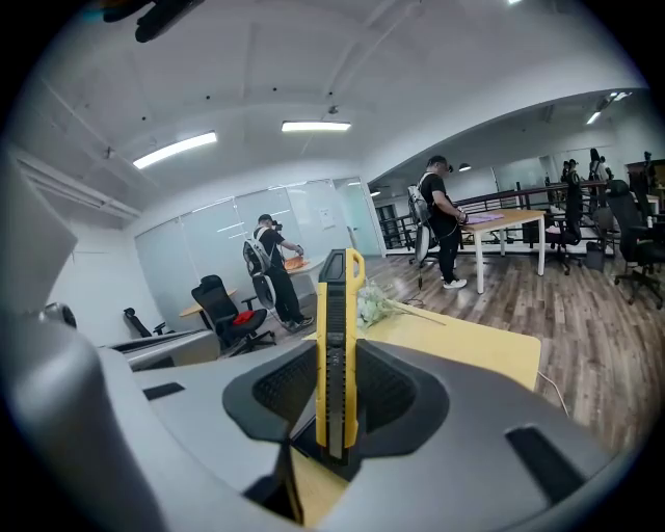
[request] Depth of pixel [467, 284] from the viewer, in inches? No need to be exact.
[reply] 61 in
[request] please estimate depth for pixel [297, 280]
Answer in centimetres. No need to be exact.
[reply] 307 cm
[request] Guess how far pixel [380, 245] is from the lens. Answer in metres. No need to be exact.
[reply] 4.14 m
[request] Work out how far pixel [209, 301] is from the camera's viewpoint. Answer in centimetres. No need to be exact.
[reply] 140 cm
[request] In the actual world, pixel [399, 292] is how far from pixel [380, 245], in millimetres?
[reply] 2327 mm
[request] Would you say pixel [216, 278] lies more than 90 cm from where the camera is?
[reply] yes
